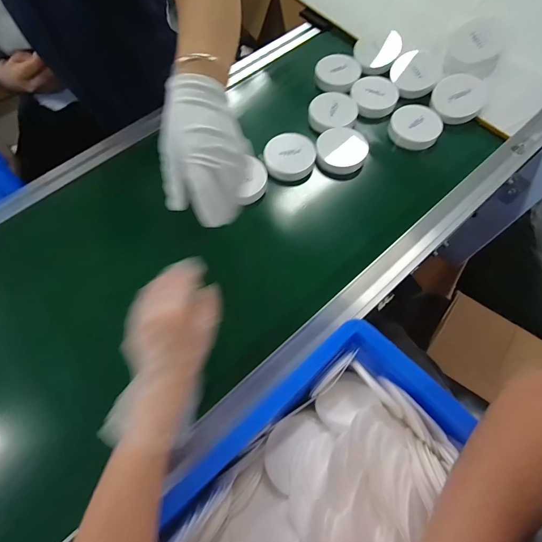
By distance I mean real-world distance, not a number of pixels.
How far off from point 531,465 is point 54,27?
760 mm

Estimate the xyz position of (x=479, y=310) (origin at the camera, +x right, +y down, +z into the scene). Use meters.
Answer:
(0.555, 0.104, 0.840)

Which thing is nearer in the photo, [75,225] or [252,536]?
[252,536]

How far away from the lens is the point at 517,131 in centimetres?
49.2

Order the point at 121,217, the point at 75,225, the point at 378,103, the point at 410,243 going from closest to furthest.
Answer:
the point at 410,243 < the point at 378,103 < the point at 75,225 < the point at 121,217

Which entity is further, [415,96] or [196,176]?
[415,96]

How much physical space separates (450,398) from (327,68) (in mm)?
544

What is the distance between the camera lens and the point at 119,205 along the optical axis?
78.6 centimetres

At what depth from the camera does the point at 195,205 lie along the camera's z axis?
338 mm

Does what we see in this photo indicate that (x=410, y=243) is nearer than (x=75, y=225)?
Yes

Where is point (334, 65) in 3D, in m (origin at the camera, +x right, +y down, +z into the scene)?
(0.112, -0.364, 0.561)

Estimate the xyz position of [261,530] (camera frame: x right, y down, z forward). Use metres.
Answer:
(-0.010, 0.263, 0.316)

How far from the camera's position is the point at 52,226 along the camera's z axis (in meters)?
0.679

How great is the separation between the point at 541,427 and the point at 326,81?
55.0 centimetres

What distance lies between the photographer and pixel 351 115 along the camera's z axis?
0.515 metres

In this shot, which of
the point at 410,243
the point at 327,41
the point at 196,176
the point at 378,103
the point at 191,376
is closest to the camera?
the point at 191,376

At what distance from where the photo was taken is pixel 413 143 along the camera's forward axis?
0.503 meters

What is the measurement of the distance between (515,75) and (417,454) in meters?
0.589

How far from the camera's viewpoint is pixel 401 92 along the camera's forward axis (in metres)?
0.539

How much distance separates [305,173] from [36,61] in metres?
0.477

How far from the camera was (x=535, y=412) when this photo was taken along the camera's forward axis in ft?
0.807

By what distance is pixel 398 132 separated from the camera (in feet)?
1.662

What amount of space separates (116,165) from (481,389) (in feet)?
3.542
